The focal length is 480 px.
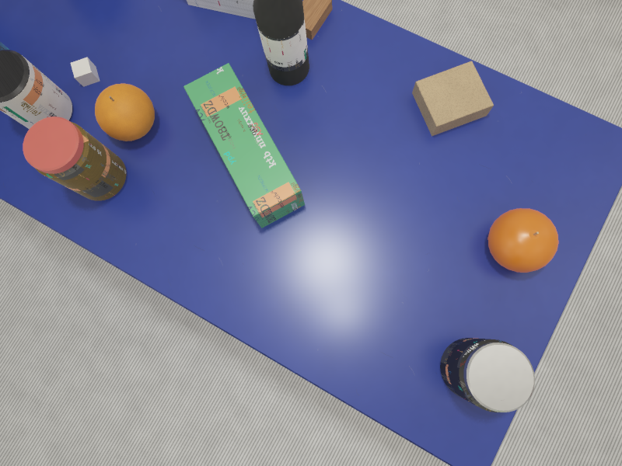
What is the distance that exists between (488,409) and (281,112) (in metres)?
0.47

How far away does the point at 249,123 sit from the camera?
614 mm

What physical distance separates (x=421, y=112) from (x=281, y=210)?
245 mm

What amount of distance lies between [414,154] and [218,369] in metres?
1.05

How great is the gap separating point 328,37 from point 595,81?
1.29 meters

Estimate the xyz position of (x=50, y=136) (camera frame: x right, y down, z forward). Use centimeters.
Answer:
(-30.6, -11.4, 56.0)

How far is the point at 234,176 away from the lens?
1.970ft

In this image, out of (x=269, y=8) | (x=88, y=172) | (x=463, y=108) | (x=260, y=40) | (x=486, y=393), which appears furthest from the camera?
(x=260, y=40)

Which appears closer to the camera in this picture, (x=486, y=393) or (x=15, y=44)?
(x=486, y=393)

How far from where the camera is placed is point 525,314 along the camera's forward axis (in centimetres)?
61.5

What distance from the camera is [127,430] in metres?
1.44

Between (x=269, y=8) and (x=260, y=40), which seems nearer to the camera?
(x=269, y=8)

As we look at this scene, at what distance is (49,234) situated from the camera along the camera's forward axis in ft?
5.19

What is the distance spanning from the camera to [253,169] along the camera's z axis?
23.66 inches

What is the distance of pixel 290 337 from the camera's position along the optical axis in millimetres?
626

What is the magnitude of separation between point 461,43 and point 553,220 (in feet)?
3.94

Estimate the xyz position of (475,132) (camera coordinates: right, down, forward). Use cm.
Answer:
(23.1, -14.1, 66.8)

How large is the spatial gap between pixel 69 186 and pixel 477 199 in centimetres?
53.7

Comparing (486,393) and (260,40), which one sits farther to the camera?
(260,40)

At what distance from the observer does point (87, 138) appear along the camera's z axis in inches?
22.76

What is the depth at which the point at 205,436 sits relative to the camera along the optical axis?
1.43 m

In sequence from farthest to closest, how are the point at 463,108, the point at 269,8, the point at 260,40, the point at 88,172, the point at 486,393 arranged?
the point at 260,40, the point at 463,108, the point at 88,172, the point at 269,8, the point at 486,393

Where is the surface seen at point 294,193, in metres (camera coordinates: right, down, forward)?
(-0.021, -0.050, 0.592)
